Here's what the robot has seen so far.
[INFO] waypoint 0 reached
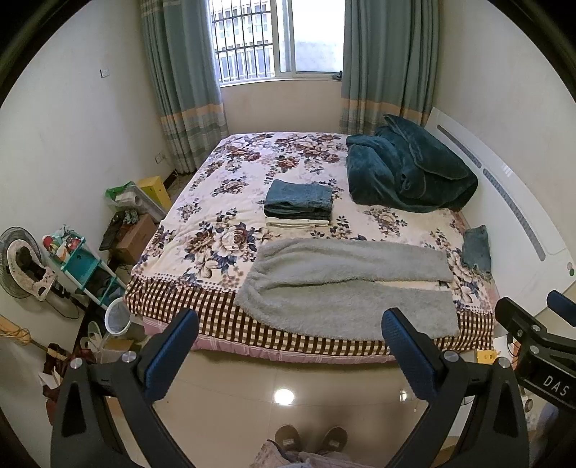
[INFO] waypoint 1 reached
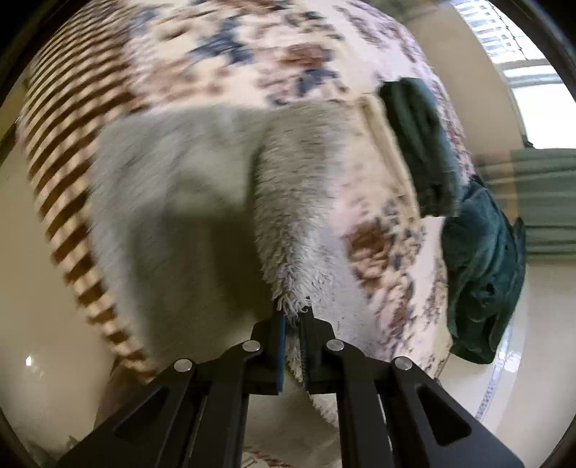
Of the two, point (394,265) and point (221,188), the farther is point (394,265).
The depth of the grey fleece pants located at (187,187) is 19.7 cm.
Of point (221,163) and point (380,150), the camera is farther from point (380,150).
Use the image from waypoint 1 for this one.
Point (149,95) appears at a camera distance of 16.5 cm.
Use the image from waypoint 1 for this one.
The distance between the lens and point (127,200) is 16.3 cm.
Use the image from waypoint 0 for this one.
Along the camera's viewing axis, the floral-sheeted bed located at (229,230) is 98.2 cm out.
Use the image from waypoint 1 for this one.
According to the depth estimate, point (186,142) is 19.5 cm from the camera.
